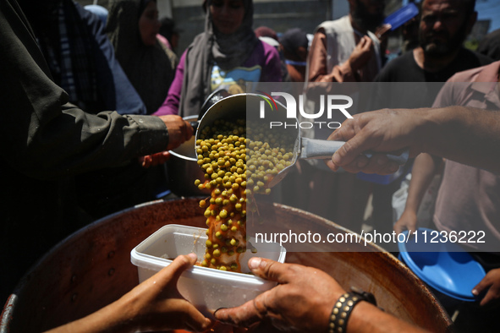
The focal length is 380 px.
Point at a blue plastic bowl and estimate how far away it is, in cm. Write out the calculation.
Pixel: (442, 264)
Opposite edges: (399, 242), (475, 286)
Size in pixels = √((475 − 399)² + (286 − 242)²) = 88 px
True size ≈ 22.0 cm
Depth = focal length × true size ÷ size in pixels = 380 × 22.0 ÷ 88 = 95.0 cm
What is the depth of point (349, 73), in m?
1.27
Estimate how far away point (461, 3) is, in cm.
111.1
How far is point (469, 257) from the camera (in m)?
0.95
